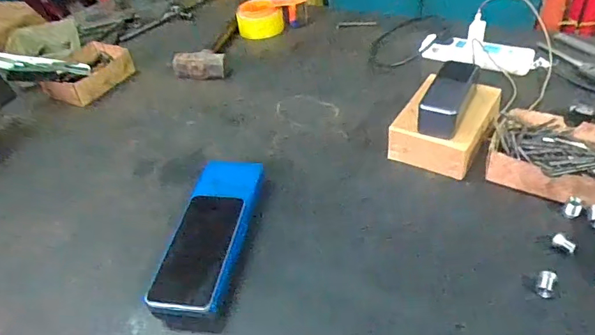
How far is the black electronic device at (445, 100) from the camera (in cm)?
66.8
